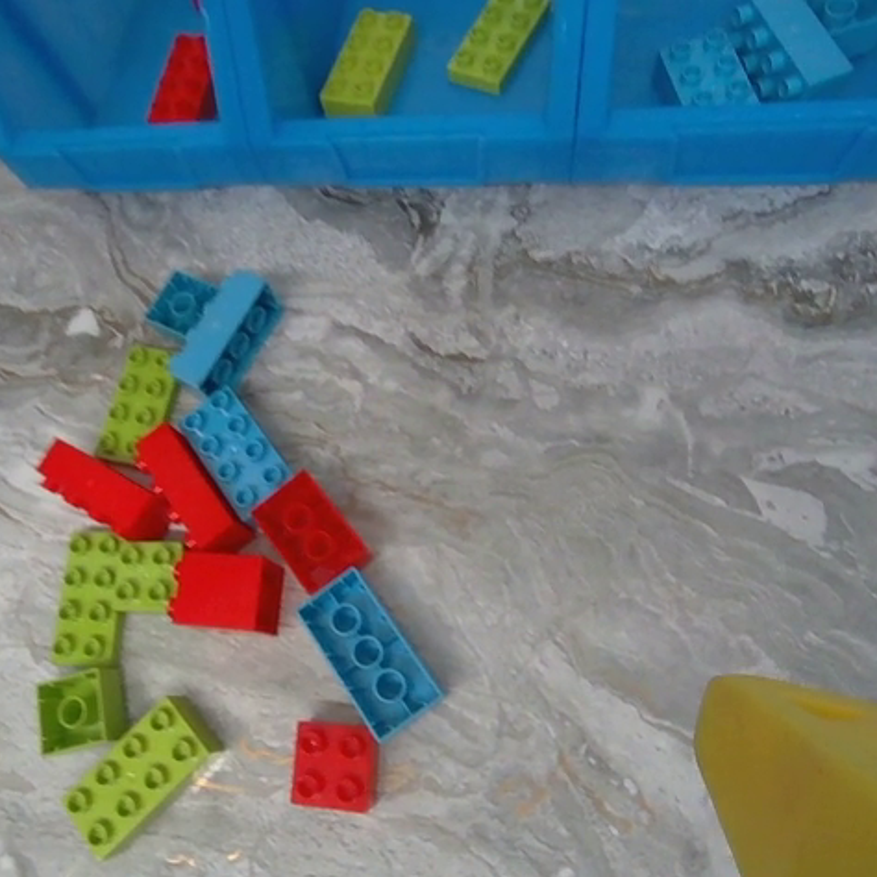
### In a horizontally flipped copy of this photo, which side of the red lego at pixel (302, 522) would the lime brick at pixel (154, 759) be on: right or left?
right

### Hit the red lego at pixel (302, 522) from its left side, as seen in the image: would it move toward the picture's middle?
yes

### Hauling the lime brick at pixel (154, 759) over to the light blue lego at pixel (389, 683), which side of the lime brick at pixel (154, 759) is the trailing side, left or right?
left

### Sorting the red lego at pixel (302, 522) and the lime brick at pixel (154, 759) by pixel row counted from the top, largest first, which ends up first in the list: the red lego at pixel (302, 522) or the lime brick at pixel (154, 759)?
the lime brick

